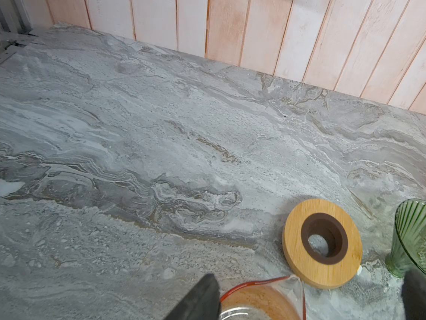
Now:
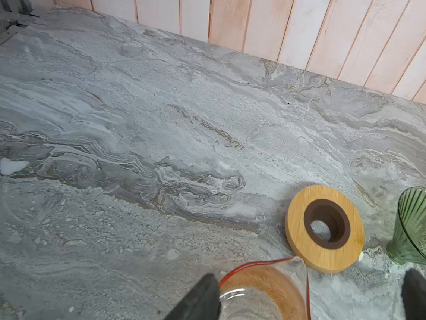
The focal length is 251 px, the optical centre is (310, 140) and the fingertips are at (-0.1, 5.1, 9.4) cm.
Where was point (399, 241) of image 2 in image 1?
[397, 255]
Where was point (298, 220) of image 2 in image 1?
[295, 235]
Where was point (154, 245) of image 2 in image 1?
[149, 265]
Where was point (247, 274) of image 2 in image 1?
[244, 292]
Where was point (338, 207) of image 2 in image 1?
[335, 221]
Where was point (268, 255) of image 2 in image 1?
[266, 272]
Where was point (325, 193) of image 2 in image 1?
[322, 206]
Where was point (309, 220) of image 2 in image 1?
[307, 235]
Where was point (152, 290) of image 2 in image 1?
[148, 312]
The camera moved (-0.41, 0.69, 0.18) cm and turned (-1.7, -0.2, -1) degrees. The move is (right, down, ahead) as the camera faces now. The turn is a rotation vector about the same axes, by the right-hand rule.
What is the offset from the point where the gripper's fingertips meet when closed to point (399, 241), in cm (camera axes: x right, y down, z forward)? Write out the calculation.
Match in image 1: (397, 255)
Lens distortion: small
Corrected for the turn = (397, 255) rotated by (1.7, 0.2, 1) degrees = (395, 248)
Disparity in y = 248 − 241 = 7 px, too small to triangulate
Estimated depth ≈ 29.9 cm
Right of the camera ≈ 10.7 cm
Down from the camera ≈ 11.2 cm
Offset = (right, down, depth) − fingertips = (10.7, 11.2, 29.9) − (-0.1, 5.1, 9.4) = (10.8, 6.1, 20.5) cm
Between the fingers? no
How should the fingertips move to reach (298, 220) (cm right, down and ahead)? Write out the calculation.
Match in image 1: (295, 235)
Lens distortion: small
Corrected for the turn = (295, 235) rotated by (1.7, 0.2, 1) degrees = (294, 226)
Disparity in y = 226 − 220 = 6 px, too small to triangulate
Estimated depth ≈ 29.4 cm
Right of the camera ≈ -1.3 cm
Down from the camera ≈ 8.7 cm
Offset = (right, down, depth) − fingertips = (-1.3, 8.7, 29.4) − (-0.1, 5.1, 9.4) = (-1.2, 3.6, 20.0) cm
Between the fingers? no
